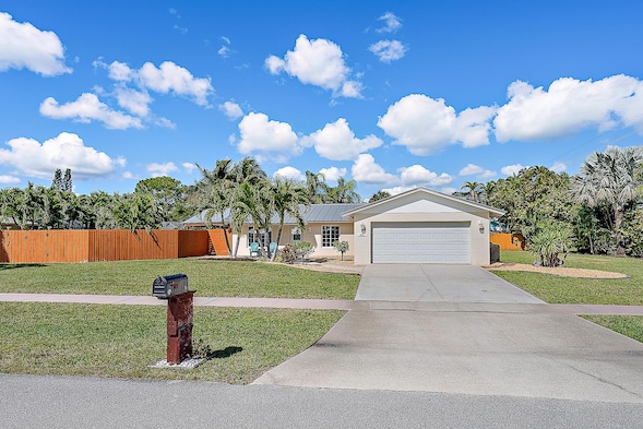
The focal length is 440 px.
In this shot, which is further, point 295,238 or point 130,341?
point 295,238

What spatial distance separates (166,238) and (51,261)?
20.0ft

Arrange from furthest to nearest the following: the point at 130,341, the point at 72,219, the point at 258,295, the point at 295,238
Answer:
the point at 72,219, the point at 295,238, the point at 258,295, the point at 130,341

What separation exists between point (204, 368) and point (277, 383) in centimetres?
106

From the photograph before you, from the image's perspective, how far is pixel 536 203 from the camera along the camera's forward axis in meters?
33.4

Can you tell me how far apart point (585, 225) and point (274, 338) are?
31.8 meters

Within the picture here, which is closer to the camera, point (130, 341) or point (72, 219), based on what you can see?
point (130, 341)

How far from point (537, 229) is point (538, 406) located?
30470 mm

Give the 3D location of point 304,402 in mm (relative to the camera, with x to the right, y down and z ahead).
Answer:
(-174, 1860, 4281)

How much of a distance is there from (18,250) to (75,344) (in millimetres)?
21170

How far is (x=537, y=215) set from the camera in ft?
107

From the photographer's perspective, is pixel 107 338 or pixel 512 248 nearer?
pixel 107 338

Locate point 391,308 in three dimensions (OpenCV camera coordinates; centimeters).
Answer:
(159, 214, 994)

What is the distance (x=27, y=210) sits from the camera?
29.2 meters

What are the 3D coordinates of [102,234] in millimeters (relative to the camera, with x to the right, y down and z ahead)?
(-11836, 1061, 23234)

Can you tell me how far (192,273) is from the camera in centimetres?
1593

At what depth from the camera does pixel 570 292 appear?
1227 centimetres

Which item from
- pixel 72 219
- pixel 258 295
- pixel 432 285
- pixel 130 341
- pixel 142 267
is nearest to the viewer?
pixel 130 341

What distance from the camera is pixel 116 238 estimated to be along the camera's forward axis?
23.8m

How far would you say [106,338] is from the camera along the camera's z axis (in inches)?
265

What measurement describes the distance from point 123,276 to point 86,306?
219 inches

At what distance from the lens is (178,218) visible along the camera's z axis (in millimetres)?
48941

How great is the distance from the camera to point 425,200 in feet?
71.4
